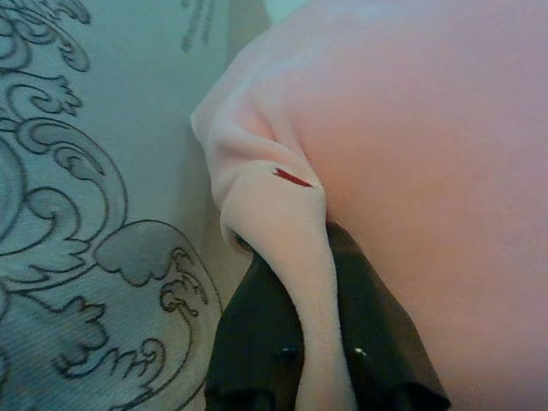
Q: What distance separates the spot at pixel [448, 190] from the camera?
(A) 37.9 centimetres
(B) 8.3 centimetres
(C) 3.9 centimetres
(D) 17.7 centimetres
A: (B) 8.3 centimetres
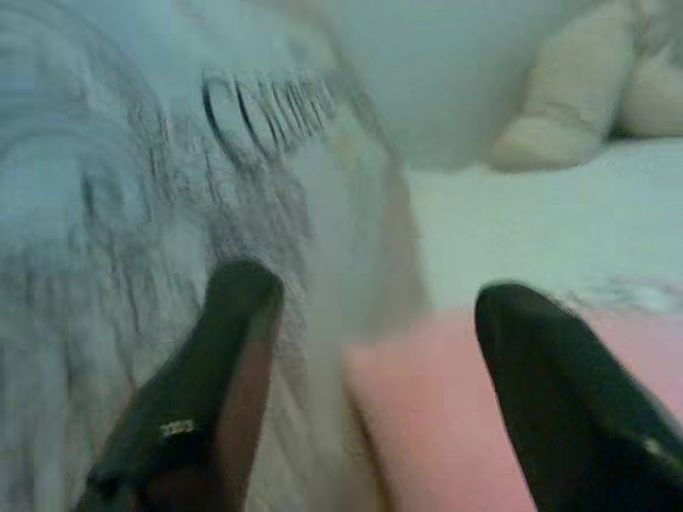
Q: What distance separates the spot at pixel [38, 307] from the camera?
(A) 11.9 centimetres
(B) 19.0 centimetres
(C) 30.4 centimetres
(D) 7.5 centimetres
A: (A) 11.9 centimetres
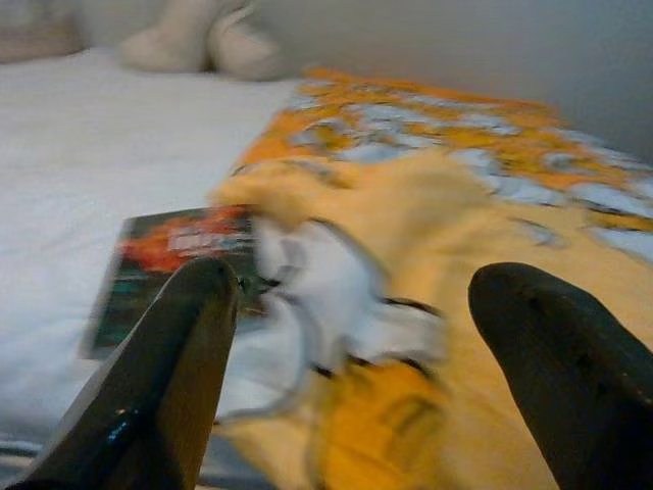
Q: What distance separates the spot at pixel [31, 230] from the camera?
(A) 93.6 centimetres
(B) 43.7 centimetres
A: (B) 43.7 centimetres
